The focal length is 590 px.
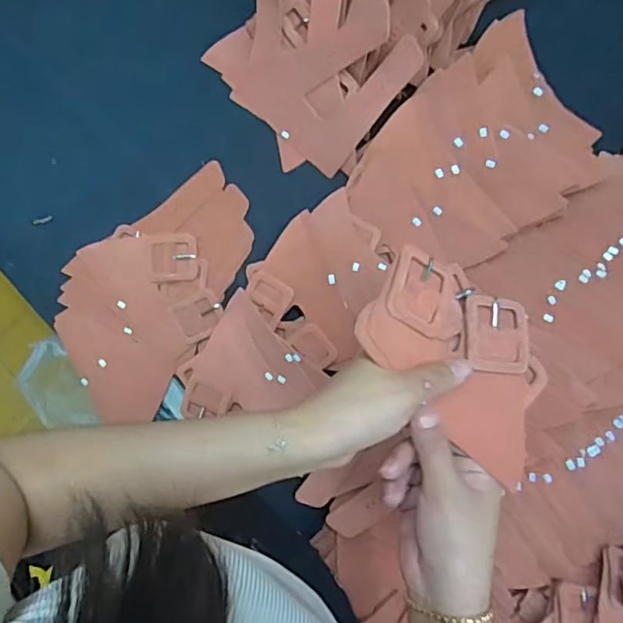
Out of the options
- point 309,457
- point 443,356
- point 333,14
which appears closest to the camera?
point 309,457

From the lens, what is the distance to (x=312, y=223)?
580mm

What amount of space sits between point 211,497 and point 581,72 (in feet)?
1.82

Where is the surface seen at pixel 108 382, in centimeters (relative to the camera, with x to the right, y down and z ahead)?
(-21.3, 7.3, 59.0)

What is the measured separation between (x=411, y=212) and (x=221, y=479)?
32.3cm

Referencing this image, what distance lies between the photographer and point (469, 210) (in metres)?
0.56

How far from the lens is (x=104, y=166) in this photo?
1.994ft

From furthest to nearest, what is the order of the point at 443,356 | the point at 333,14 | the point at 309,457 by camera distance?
the point at 333,14 → the point at 443,356 → the point at 309,457

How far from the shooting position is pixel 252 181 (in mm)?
618

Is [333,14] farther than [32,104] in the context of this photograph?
No

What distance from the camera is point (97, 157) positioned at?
60.6cm

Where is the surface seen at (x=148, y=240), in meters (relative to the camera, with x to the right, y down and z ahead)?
(-0.166, -0.071, 0.571)

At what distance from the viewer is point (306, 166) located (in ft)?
1.97

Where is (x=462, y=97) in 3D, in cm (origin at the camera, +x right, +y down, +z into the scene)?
(13.4, -19.5, 54.5)

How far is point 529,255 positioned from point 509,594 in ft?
1.02

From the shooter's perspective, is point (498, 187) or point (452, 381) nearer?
point (452, 381)

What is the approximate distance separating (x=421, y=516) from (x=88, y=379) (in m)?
0.37

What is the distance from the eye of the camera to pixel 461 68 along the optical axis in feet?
1.79

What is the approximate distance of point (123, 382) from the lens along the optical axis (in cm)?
59.1

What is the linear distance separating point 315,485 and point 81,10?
1.807 ft

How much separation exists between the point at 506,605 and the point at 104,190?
22.18 inches

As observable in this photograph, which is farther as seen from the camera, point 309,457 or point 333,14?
point 333,14

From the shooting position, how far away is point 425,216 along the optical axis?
0.56 m
